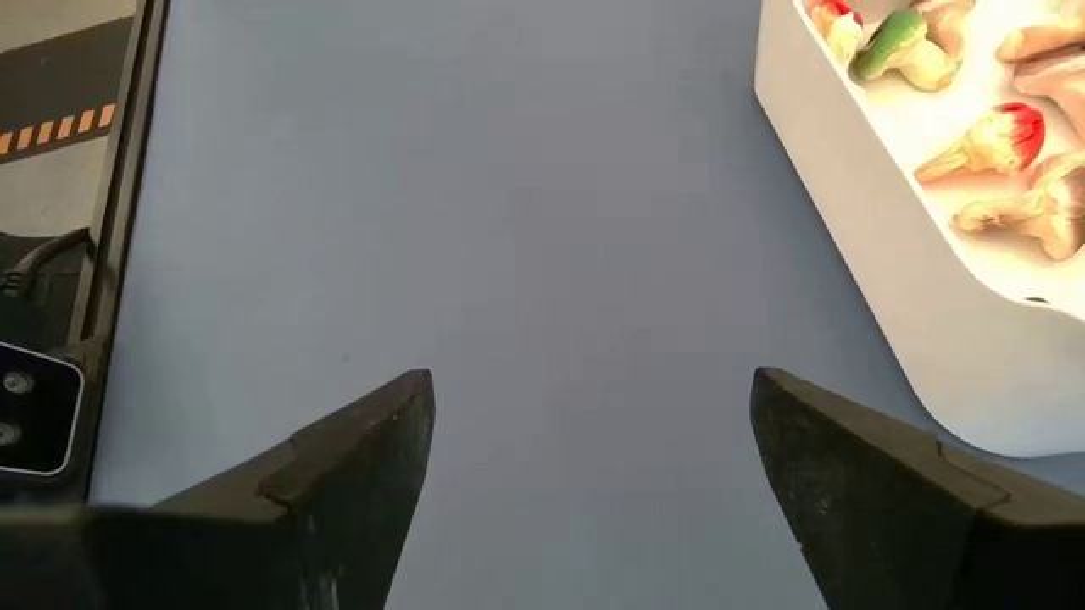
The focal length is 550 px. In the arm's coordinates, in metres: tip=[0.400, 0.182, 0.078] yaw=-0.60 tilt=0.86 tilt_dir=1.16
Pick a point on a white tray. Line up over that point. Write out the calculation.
White tray: at (989, 346)
Going straight down, the gripper lands at: (626, 471)
Offset right in the picture ≈ 0.091 m
Offset up in the picture ≈ 0.017 m
Picture right, in the arm's axes = (cos(yaw), sin(yaw)) = (cos(-0.60), sin(-0.60)) = (0.825, -0.565)
Picture up, in the arm's axes = (-sin(yaw), cos(yaw)) = (0.565, 0.825)
Move = offset right × picture right + offset up × picture up = 0.091 × (0.825, -0.565) + 0.017 × (0.565, 0.825) = (0.085, -0.037) m
New position = tip + move = (0.400, 0.182) + (0.085, -0.037) = (0.485, 0.145) m
Length of the move = √(0.085² + (-0.037)²) = 0.093 m
Lined up before moving (within 0.02 m)? 0.093 ≥ 0.02, so no
